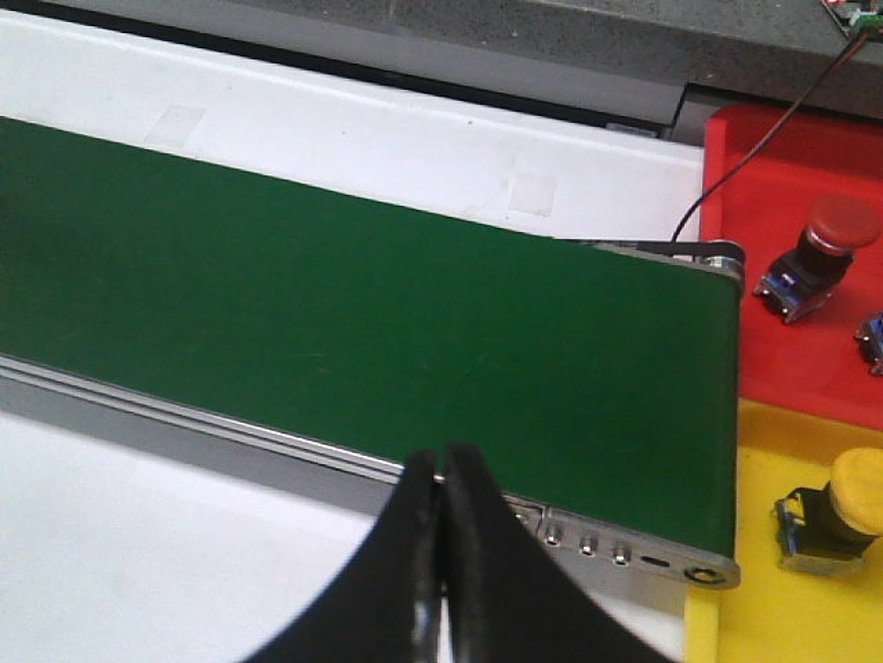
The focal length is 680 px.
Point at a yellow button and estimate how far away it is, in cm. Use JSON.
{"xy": [857, 473], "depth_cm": 28.2}
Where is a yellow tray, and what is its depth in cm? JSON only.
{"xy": [782, 615], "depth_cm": 32.0}
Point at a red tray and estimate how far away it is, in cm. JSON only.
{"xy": [805, 366], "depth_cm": 39.9}
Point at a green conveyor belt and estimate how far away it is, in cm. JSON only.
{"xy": [366, 325], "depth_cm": 32.9}
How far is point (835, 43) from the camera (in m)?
0.437
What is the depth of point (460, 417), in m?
0.301
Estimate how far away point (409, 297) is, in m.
0.339
